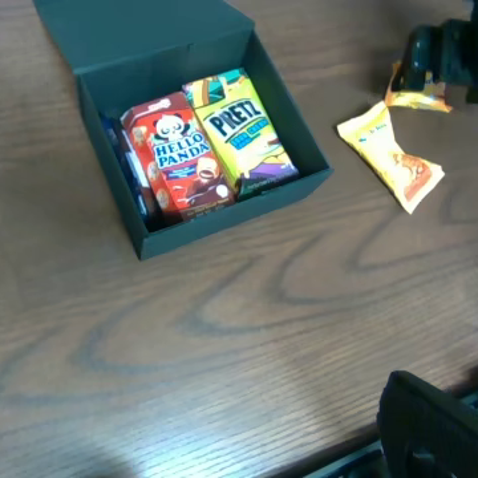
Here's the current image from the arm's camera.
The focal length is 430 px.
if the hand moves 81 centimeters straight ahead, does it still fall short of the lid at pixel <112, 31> no
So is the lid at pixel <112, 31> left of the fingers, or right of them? In the photo, the lid at pixel <112, 31> is found to the left of the gripper.
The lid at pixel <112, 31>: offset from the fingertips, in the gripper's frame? The hand-frame displacement from the fingertips to the lid at pixel <112, 31> is 7.1 centimeters to the left, 7.0 centimeters up and 43.3 centimeters forward.
